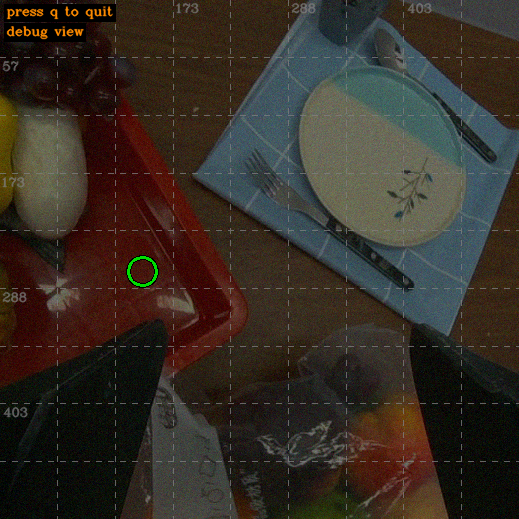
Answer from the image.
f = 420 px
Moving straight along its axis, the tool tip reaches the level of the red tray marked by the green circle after 150 mm.
